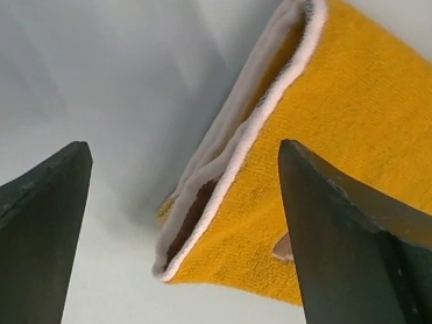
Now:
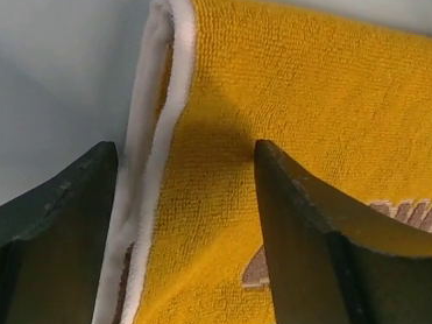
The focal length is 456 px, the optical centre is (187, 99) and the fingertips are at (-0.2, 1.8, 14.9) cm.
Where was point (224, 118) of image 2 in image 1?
[316, 98]
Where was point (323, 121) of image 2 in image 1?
[379, 131]
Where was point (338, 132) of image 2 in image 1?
[386, 145]
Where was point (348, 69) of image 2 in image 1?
[413, 93]
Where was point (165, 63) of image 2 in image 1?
[284, 41]
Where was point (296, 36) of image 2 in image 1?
[388, 51]
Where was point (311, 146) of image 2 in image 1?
[364, 149]
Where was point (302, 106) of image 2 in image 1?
[370, 111]
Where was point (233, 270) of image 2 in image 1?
[270, 237]
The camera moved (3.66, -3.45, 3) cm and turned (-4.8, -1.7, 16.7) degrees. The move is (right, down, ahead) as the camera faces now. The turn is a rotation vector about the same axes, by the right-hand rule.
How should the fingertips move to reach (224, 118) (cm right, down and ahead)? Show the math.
Match in image 1: (316, 98)
Lens distortion: small
Corrected for the turn = (316, 98) rotated by (4.8, 1.7, -16.7) degrees = (320, 20)
Parallax in y = 20 - 118 = -98 px
Pixels from centre = 20 - 99 = -79 px
Depth = (focal length * move down - pixels from centre * move ahead) / parallax = (456 * (-3.45) - (-79) * 3) / (-98) = (-1573.2 - (-237)) / (-98) = -1336.2 / (-98) = 13.6 cm
Right of the camera = (x - centre x) * depth / focal length = (224 - 187) * 13.6 / 456 = 1.1 cm
Down from the camera = (y - centre y) * depth / focal length = (118 - 99) * 13.6 / 456 = 0.6 cm
Offset = (right, down, depth) - fingertips = (1.1, 0.6, 13.6) - (-0.2, 1.8, 14.9) = (1.3, -1.2, -1.3) cm
Would closing now pinch that exact spot? maybe
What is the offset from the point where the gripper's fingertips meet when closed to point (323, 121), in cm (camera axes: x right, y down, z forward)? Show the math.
Match in image 1: (379, 131)
Lens distortion: small
Corrected for the turn = (379, 131) rotated by (4.8, 1.7, -16.7) degrees = (391, 34)
Parallax in y = 34 - 121 = -87 px
Pixels from centre = 34 - 99 = -65 px
Depth = (focal length * move down - pixels from centre * move ahead) / parallax = (456 * (-3.45) - (-65) * 3) / (-87) = (-1573.2 - (-195)) / (-87) = -1378.2 / (-87) = 15.8 cm
Right of the camera = (x - centre x) * depth / focal length = (323 - 187) * 15.8 / 456 = 4.7 cm
Down from the camera = (y - centre y) * depth / focal length = (121 - 99) * 15.8 / 456 = 0.8 cm
Offset = (right, down, depth) - fingertips = (4.7, 0.8, 15.8) - (-0.2, 1.8, 14.9) = (4.9, -1.0, 0.9) cm
Would closing now pinch that exact spot? maybe
